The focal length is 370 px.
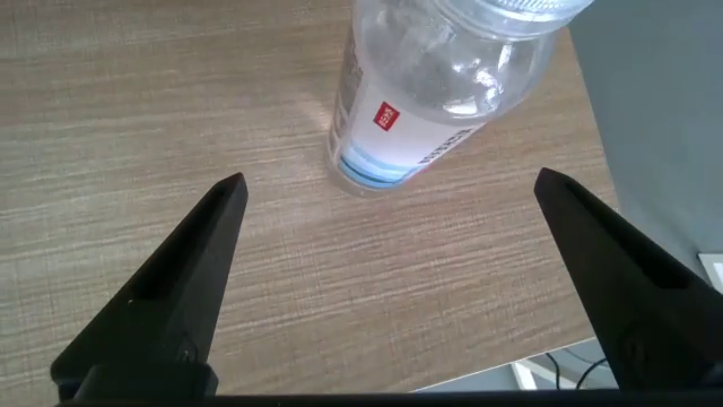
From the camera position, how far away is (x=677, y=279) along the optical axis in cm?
7.7

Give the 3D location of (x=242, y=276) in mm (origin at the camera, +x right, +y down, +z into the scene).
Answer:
(-80, 51, 251)

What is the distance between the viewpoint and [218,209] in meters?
0.102

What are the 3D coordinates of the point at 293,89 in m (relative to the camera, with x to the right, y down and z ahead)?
(-0.050, -0.084, 0.275)

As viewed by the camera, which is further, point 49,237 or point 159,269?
point 49,237

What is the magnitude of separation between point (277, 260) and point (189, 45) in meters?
0.171

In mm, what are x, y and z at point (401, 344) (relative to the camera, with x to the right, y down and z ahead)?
(30, 101, 261)

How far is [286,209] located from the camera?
262 millimetres

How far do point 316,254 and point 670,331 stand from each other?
212 millimetres

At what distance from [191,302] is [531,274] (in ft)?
0.862

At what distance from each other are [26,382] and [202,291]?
232 mm

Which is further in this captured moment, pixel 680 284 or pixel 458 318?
pixel 458 318

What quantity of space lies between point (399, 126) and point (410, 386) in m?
0.195

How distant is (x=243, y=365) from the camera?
243 millimetres

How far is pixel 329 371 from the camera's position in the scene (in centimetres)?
25.1

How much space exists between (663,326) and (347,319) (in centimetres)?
20.8

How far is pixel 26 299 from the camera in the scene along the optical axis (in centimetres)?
22.9

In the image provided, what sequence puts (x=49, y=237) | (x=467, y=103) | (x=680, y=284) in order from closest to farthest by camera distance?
(x=680, y=284)
(x=467, y=103)
(x=49, y=237)

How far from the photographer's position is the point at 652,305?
2.87 inches

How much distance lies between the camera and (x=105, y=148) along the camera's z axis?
0.251m

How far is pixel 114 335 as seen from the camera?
0.067 metres

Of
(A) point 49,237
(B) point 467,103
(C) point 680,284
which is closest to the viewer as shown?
(C) point 680,284

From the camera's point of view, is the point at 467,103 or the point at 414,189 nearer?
the point at 467,103
